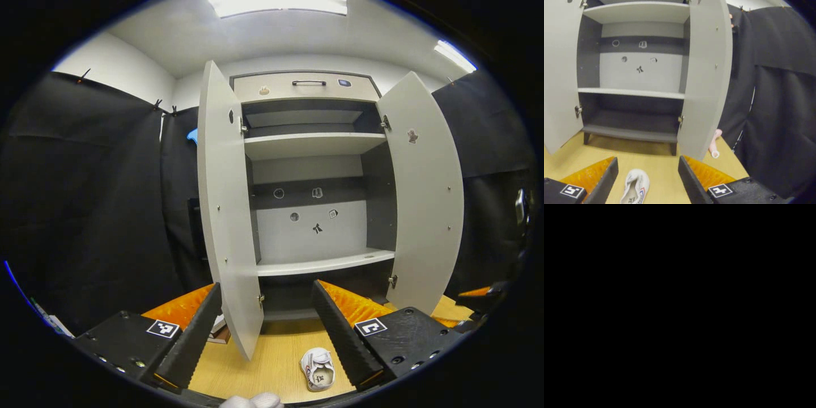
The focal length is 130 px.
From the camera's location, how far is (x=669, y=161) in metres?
0.537

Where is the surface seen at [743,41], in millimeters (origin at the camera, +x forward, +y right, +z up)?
(947, 620, 607)

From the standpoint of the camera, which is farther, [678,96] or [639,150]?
[639,150]

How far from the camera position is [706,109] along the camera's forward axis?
0.951 feet

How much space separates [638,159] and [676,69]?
0.588 meters

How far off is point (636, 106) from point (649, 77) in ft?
0.722

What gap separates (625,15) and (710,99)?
0.624 metres

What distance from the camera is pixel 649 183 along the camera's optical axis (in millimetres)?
389

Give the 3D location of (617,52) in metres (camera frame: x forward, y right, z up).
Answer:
(0.650, -0.348, 0.343)

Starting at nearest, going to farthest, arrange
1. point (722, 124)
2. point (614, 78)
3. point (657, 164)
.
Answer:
point (657, 164)
point (614, 78)
point (722, 124)

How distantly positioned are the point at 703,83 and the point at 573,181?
323mm

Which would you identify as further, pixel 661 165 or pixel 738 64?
pixel 738 64

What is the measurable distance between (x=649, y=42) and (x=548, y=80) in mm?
580

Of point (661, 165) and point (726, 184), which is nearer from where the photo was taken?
point (726, 184)

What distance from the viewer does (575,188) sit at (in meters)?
0.046

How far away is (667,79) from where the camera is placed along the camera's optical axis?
753 millimetres

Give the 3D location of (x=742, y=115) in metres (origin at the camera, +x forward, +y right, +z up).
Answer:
(1.187, 0.643, -0.145)

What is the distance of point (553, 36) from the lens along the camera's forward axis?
0.676 feet

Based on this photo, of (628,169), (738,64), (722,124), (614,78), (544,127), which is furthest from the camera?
(722,124)

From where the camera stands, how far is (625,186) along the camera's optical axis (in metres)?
0.310

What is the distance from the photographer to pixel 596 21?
476 millimetres

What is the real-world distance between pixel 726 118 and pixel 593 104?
1116 millimetres

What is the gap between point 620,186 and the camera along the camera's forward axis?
33.4 cm
